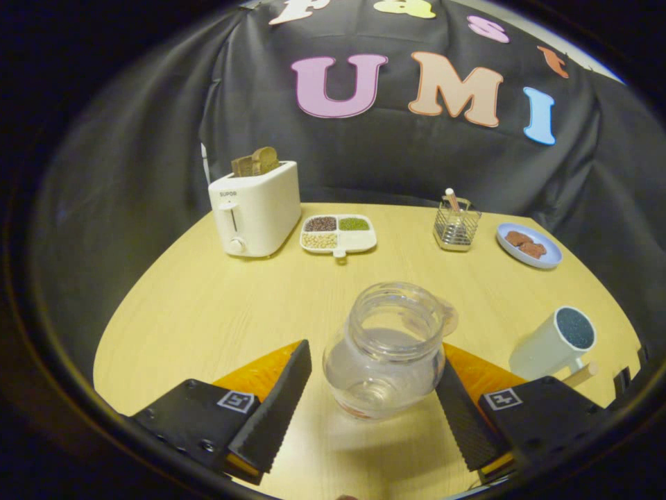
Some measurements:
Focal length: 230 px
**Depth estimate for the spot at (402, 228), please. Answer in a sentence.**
From the viewpoint of this photo, the spot at (402, 228) is 20.5 inches away.

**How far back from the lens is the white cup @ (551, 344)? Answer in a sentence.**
The distance from the camera to the white cup @ (551, 344) is 5.4 inches.

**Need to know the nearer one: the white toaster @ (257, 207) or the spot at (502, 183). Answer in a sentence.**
Measured from the camera, the closer of the white toaster @ (257, 207) and the spot at (502, 183) is the white toaster @ (257, 207).

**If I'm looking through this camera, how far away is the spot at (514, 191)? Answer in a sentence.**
The z-distance from the camera to the spot at (514, 191) is 26.0 inches.

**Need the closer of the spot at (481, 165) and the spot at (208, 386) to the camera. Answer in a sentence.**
Depth-wise, of the spot at (481, 165) and the spot at (208, 386), the nearer is the spot at (208, 386).

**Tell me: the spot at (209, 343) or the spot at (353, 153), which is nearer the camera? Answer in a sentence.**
In this photo, of the spot at (209, 343) and the spot at (353, 153), the one closer to the camera is the spot at (209, 343).

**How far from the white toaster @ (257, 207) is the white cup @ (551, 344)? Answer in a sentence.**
The distance separating the white cup @ (551, 344) and the white toaster @ (257, 207) is roughly 18.6 inches.

